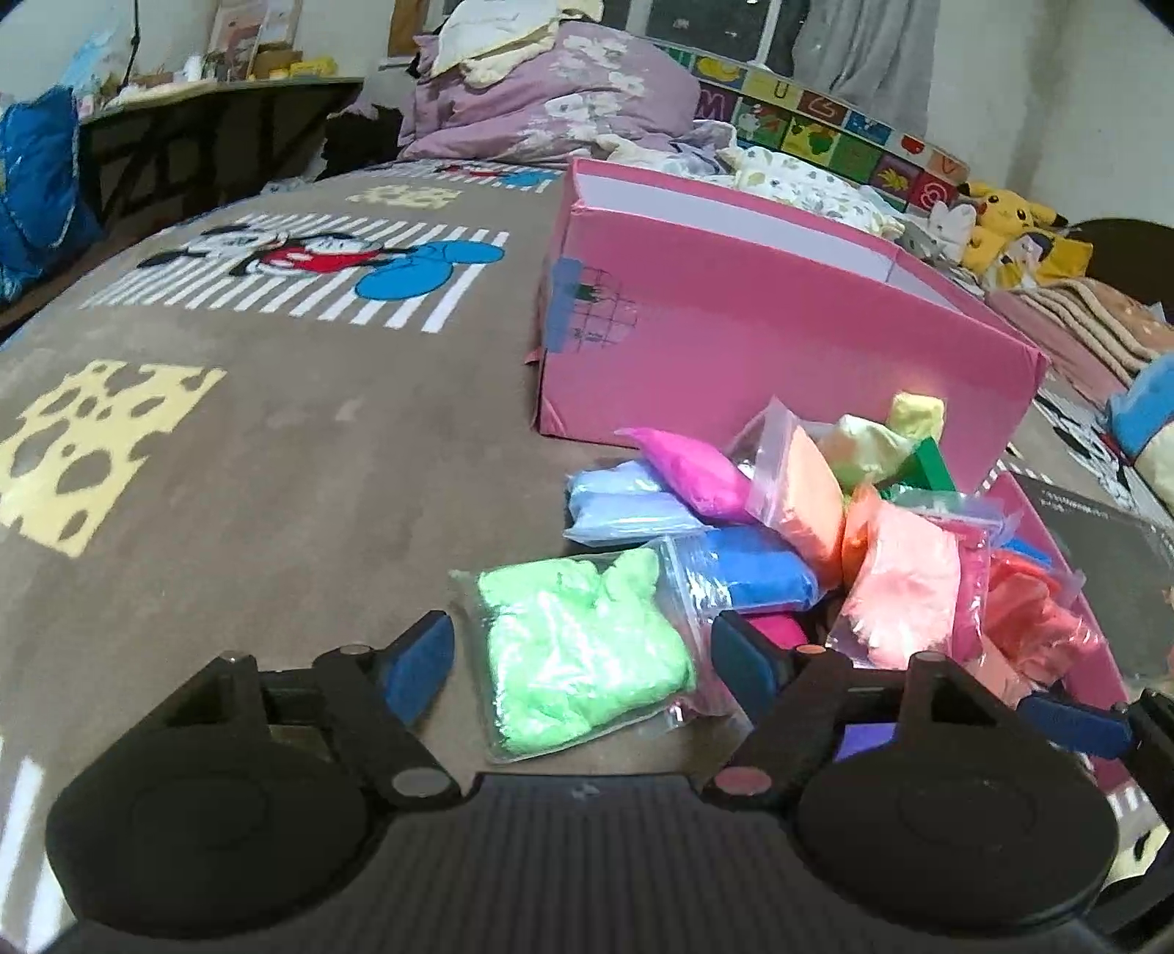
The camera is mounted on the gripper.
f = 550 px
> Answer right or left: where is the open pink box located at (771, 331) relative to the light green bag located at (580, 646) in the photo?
right
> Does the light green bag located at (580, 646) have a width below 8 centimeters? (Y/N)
Y
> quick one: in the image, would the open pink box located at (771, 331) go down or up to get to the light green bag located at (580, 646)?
down
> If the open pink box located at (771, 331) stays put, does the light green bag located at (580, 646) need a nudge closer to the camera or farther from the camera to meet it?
farther
